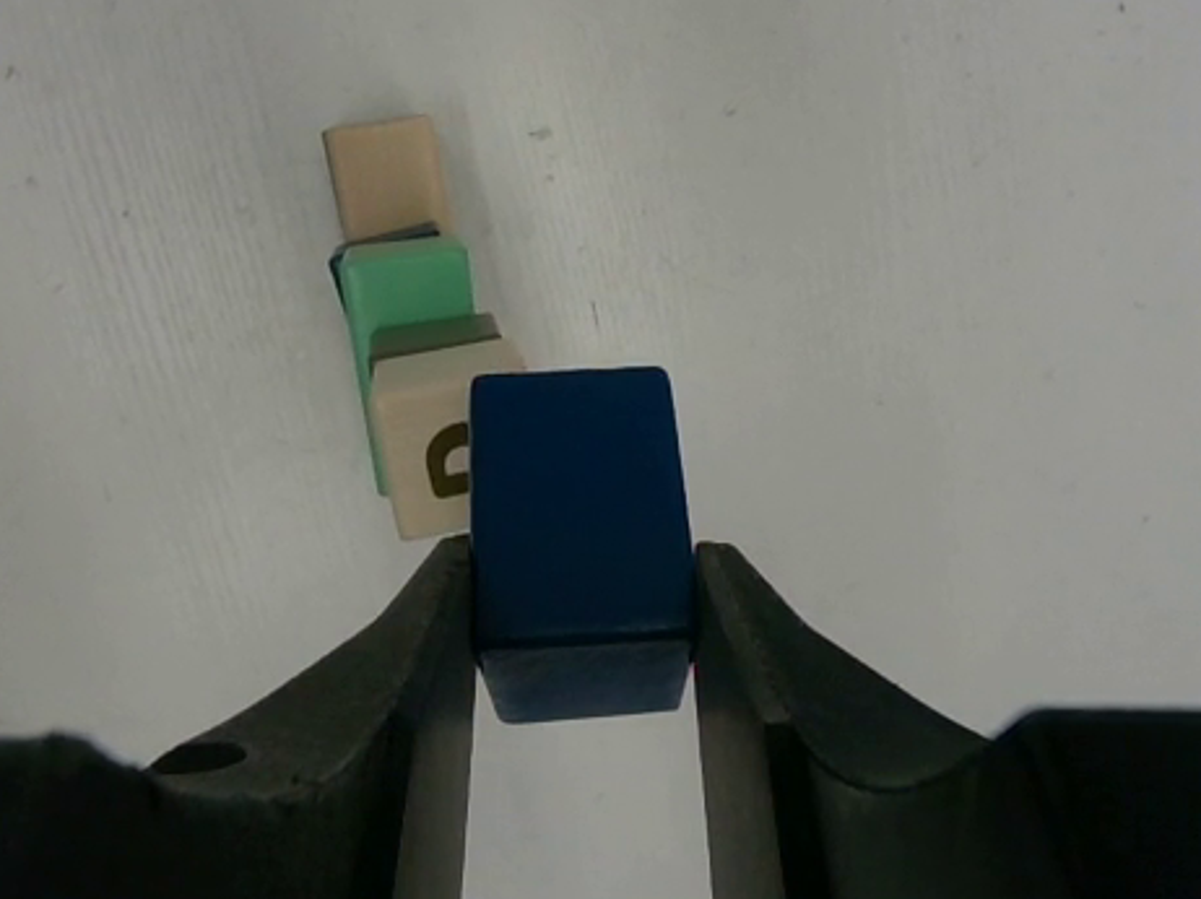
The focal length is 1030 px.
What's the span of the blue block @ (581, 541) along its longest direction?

2.0 inches

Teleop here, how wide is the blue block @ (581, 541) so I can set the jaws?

1.1 inches

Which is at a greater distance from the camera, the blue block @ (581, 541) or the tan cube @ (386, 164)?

the tan cube

